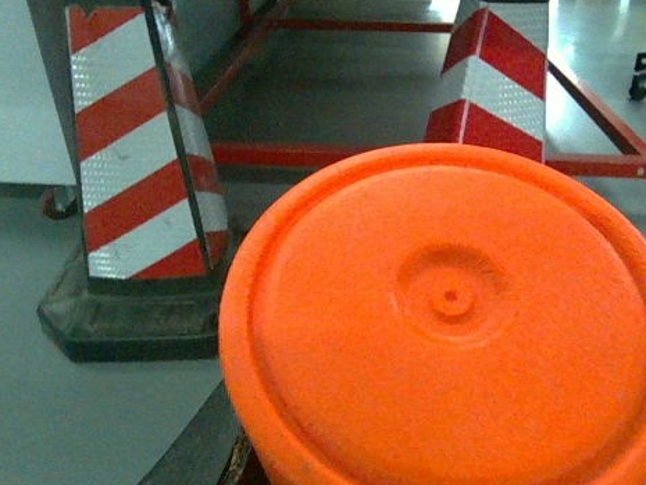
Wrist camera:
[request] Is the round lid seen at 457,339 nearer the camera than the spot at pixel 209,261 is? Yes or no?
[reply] yes
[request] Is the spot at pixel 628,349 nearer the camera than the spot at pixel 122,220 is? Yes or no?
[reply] yes
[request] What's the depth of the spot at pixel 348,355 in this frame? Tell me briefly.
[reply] I'd say 6.2 cm.
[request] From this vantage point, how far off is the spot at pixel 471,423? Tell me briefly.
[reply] Depth: 6.0 cm.
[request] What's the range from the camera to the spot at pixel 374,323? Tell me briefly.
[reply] Around 6.3 cm.
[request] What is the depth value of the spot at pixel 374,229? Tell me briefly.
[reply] I'd estimate 6.5 cm.
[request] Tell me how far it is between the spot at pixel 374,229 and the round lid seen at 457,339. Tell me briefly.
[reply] Looks like 1.6 cm.
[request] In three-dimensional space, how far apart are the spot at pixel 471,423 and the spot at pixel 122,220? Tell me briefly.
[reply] My estimate is 86.3 cm.
